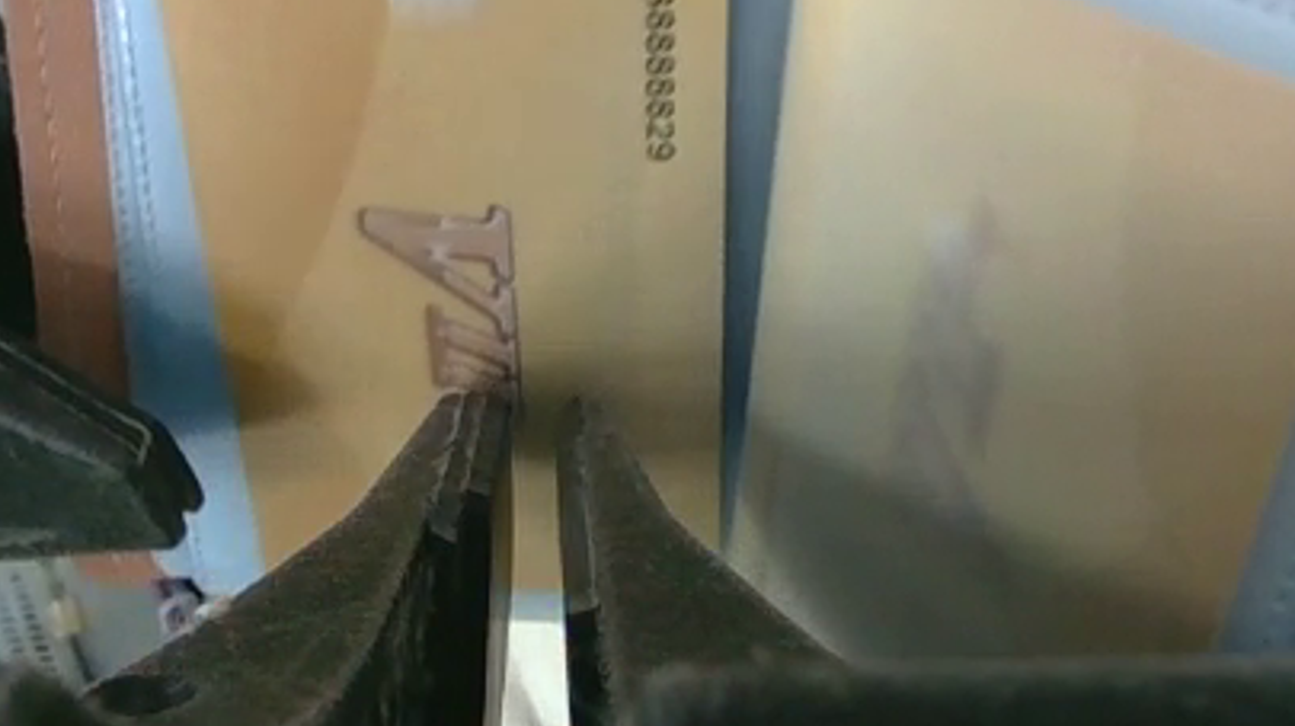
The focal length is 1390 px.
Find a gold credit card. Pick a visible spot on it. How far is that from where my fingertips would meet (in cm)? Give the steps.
Where the fingertips would meet: at (530, 429), depth ~ 14.9 cm
Gold credit card: at (446, 20), depth ~ 12.8 cm
Forward = object depth - fingertip depth = 12.8 - 14.9 = -2.1 cm
Right of the fingertips ~ -0.7 cm
Down from the fingertips ~ -4.0 cm
Distance = sqrt(forward**2 + right**2 + down**2) = sqrt((-2.1)**2 + (-0.7)**2 + (-4.0)**2) = 4.6 cm
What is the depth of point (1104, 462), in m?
0.11
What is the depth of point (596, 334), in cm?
14.4
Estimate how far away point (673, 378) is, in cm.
14.6
